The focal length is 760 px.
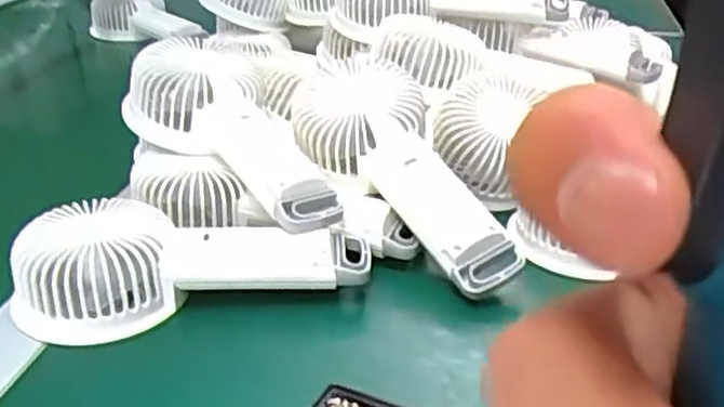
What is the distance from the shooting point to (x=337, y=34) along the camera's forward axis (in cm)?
58.6

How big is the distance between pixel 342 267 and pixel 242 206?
8.2 cm

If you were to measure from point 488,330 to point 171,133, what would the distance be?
0.717 feet

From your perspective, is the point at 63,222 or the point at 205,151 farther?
the point at 205,151

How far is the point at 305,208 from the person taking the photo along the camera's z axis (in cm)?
40.2

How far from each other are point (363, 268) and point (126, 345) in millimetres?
123

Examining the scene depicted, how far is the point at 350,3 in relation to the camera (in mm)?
572

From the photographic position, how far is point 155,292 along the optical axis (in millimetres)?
377

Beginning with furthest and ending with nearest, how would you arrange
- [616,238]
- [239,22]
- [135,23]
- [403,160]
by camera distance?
[135,23], [239,22], [403,160], [616,238]

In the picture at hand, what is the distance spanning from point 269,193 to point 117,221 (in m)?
0.079

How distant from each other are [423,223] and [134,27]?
521mm

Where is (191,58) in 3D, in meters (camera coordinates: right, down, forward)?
(-0.103, -0.087, 0.457)

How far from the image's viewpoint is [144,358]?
1.213ft

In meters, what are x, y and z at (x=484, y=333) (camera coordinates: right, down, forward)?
(0.061, 0.065, 0.378)

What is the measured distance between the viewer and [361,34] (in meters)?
0.571

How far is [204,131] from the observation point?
44.3 cm

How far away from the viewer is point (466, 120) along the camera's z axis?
0.464 m

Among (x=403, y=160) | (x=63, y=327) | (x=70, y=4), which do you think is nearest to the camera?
(x=63, y=327)

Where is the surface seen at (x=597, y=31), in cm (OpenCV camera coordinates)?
(19.1, -13.9, 61.3)

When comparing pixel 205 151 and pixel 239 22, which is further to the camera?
pixel 239 22

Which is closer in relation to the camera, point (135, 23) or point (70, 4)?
point (135, 23)

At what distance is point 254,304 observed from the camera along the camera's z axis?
392 millimetres
